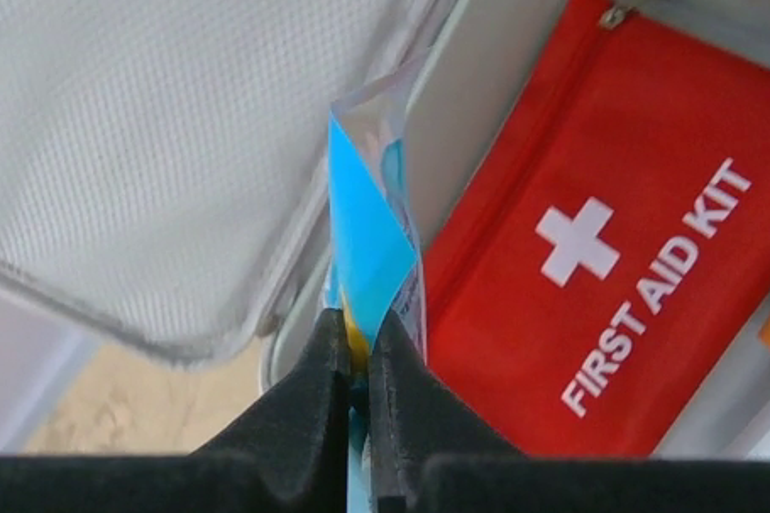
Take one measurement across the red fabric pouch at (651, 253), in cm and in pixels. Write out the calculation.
Real size ≈ 12.9 cm
Edge pixels: (484, 160), (752, 309)
Size in the image = √((752 - 484)² + (309 - 160)²) = 307 px
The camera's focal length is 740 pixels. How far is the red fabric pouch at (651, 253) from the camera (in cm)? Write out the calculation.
Distance from the camera = focal length · real size / size in the image = 740 · 12.9 / 307 = 31.1 cm
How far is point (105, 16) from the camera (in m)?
0.272
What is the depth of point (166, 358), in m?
0.323
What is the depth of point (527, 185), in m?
0.319
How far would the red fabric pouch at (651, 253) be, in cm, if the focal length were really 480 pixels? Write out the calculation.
Distance from the camera = focal length · real size / size in the image = 480 · 12.9 / 307 = 20.2 cm
